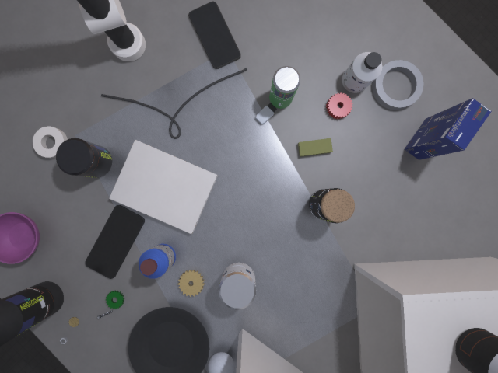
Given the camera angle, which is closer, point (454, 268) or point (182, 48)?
point (454, 268)

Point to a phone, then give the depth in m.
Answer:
(215, 35), 0.832 m

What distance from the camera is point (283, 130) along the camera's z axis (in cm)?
83.6

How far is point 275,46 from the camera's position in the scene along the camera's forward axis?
84.1 centimetres

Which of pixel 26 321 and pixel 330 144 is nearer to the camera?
pixel 26 321

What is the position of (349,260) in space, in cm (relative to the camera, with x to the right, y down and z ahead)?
(22.8, 16.8, 82.8)

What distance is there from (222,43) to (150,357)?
0.72 m

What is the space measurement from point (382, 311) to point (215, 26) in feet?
2.43

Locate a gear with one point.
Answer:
(110, 301)

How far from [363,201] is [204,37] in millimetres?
519

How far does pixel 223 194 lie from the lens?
0.83 metres

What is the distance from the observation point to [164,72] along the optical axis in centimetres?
83.9

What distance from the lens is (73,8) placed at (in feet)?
2.76

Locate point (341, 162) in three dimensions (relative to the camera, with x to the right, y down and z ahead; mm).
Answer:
(212, -54, 834)

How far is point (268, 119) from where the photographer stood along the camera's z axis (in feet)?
2.72

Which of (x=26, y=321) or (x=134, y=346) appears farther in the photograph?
(x=134, y=346)

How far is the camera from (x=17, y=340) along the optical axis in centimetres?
163.9

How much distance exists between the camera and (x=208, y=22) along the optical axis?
2.731 ft

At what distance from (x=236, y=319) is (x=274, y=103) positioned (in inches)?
19.33
